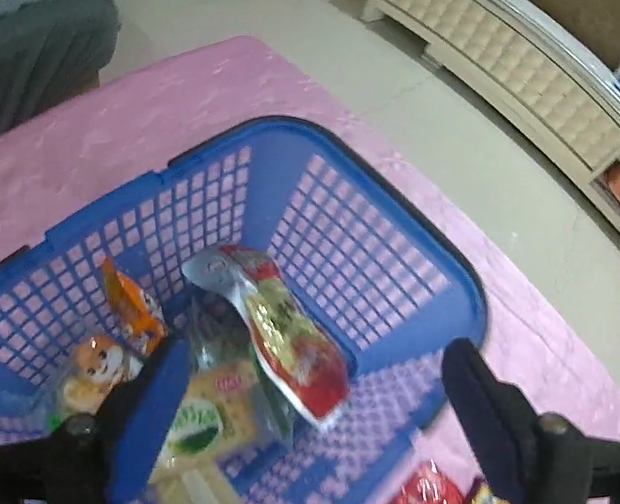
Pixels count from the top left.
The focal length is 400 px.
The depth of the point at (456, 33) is 122.8 centimetres.
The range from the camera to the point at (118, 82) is 36.6 centimetres.
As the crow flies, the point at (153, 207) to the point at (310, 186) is 9.8 centimetres.
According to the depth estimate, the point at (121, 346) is 20.6 centimetres from the camera.
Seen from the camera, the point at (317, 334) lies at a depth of 26.8 centimetres.
